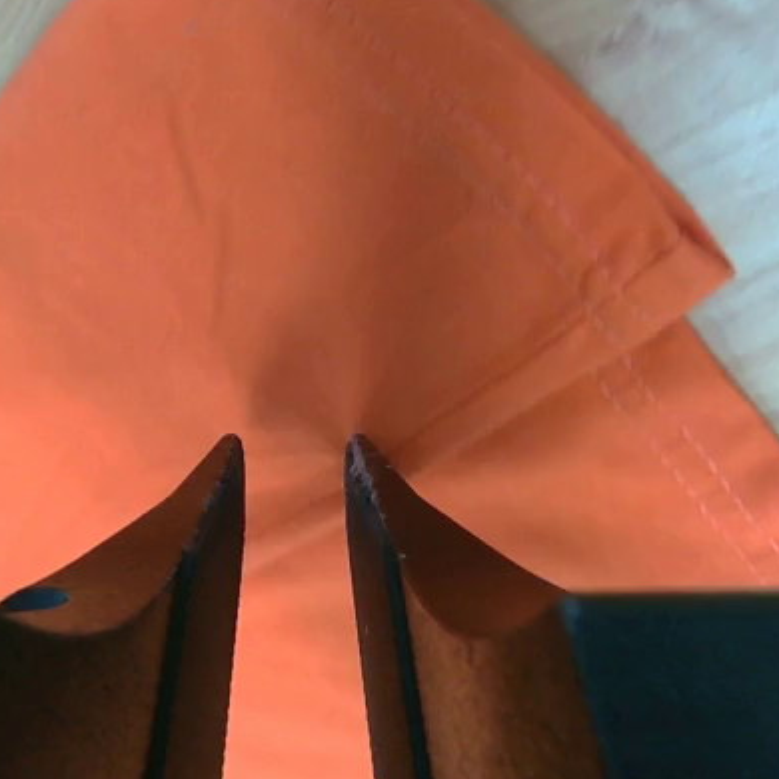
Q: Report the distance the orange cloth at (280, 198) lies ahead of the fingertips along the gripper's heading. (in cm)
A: Around 2.4 cm
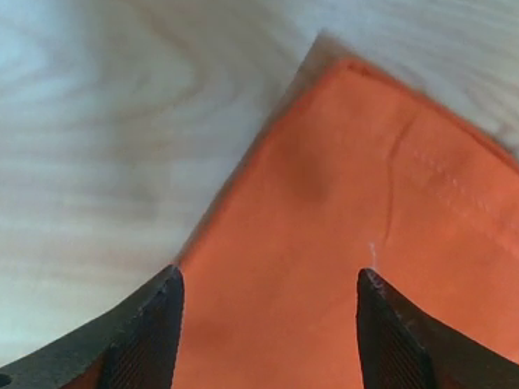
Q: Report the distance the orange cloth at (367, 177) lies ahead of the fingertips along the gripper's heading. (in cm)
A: Around 3.0 cm
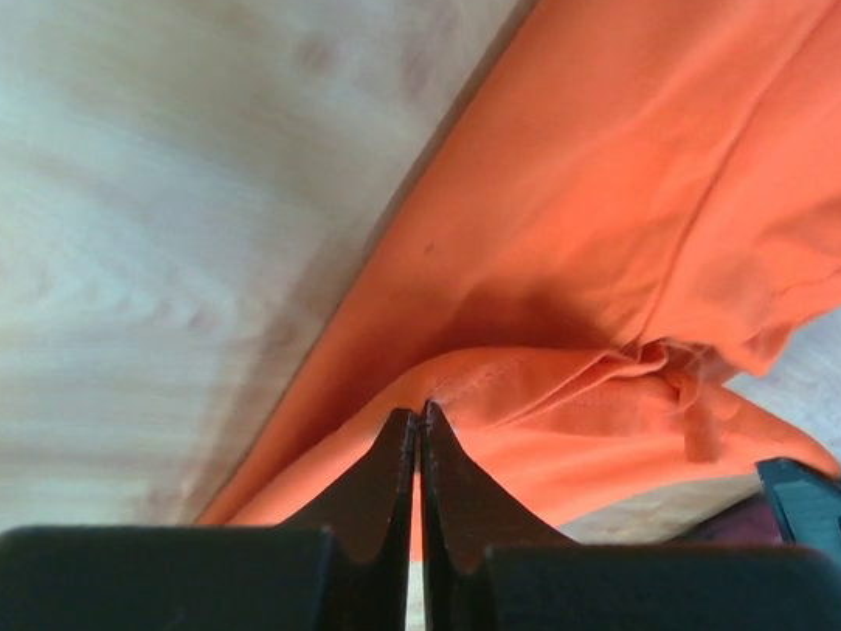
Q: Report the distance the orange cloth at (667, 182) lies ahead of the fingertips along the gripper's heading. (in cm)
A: Around 6.0 cm
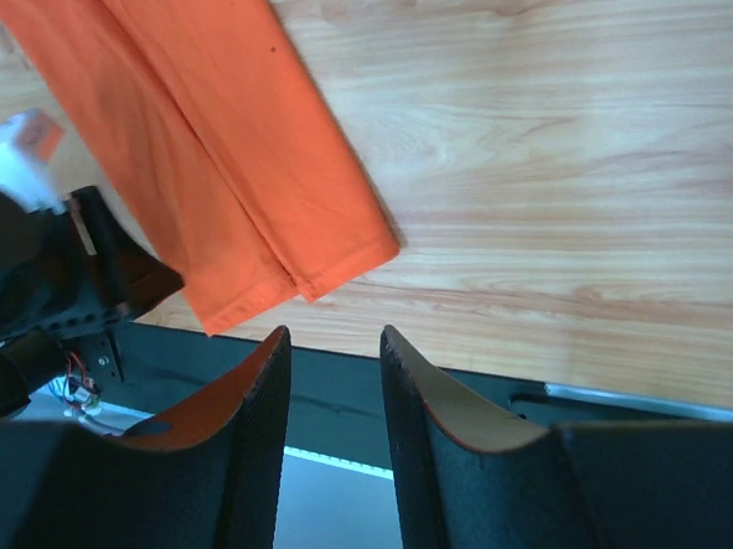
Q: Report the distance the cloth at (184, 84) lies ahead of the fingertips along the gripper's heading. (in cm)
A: Around 26.9 cm
